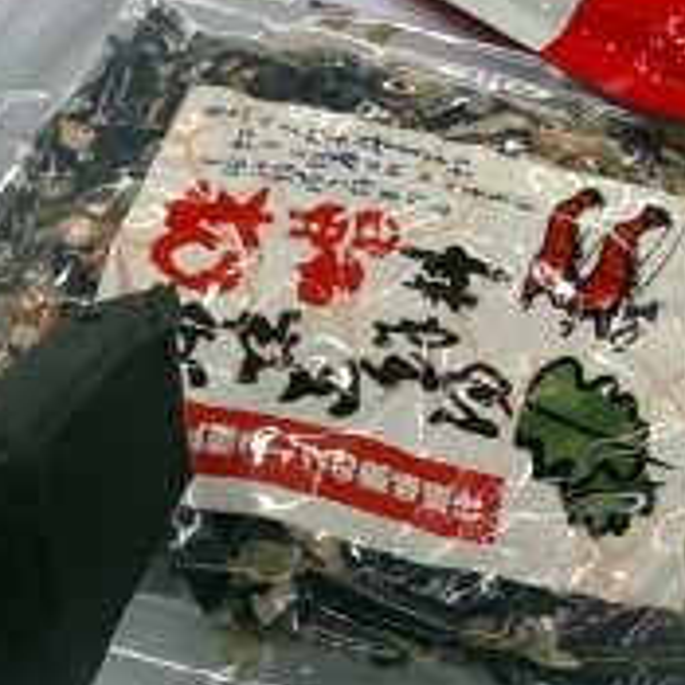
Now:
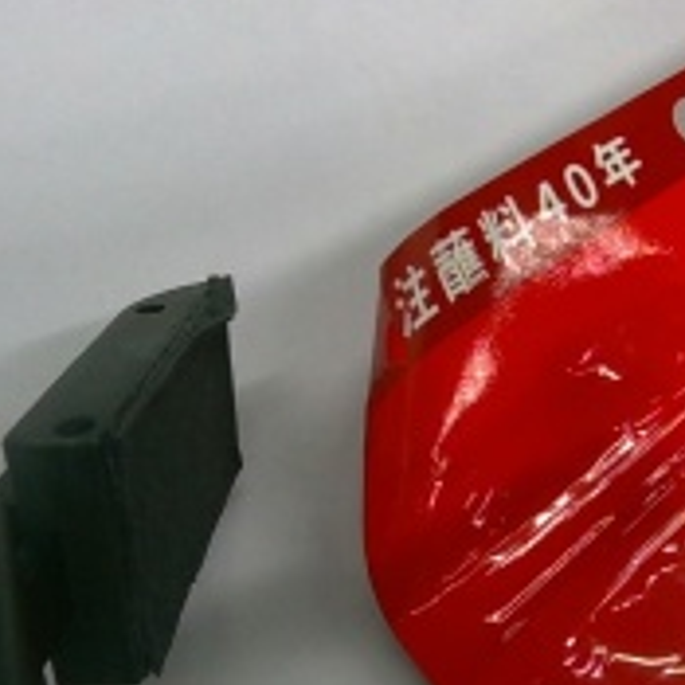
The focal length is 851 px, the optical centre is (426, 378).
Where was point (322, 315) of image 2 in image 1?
out of view
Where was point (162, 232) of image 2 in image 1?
out of view
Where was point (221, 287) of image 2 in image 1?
on the gripper
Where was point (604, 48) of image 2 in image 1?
out of view
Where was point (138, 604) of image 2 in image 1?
on the gripper
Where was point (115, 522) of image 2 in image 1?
on the gripper
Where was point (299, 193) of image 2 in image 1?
out of view
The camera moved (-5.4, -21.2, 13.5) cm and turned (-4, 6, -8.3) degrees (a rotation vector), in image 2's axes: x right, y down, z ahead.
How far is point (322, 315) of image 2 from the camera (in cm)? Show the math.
Same point in image 1: out of view, so can't triangulate
Depth ≈ 11.6 cm
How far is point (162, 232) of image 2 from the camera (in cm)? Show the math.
Same point in image 1: out of view, so can't triangulate
Depth ≈ 11.4 cm
